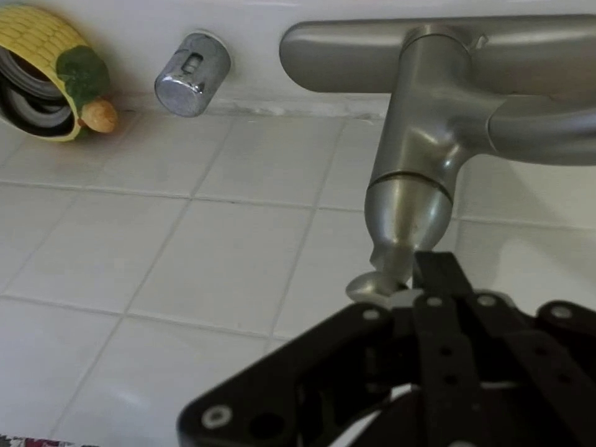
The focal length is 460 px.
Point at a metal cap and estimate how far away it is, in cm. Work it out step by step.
Position in the image: (194, 74)
Opposite edges: (169, 111), (217, 39)
Size in pixels = sqrt((217 - 169)^2 + (111 - 39)^2) = 87 px
Actual size ≈ 7.5 cm
Distance = focal length * actual size / size in pixels = 460 * 7.5 / 87 = 39.7 cm
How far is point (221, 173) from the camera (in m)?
0.395
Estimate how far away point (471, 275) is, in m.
0.302
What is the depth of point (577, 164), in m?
0.198
